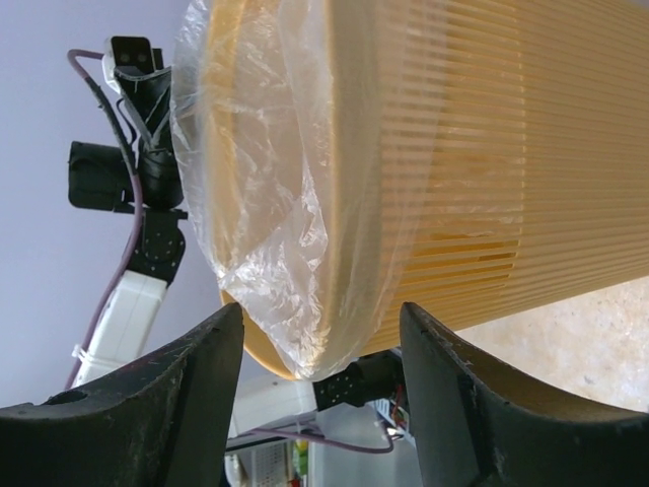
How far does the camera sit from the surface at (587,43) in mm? 236 millimetres
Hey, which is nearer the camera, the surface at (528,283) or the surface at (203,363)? the surface at (203,363)
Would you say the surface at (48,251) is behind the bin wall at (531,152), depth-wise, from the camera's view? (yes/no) yes
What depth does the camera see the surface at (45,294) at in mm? 741 millimetres
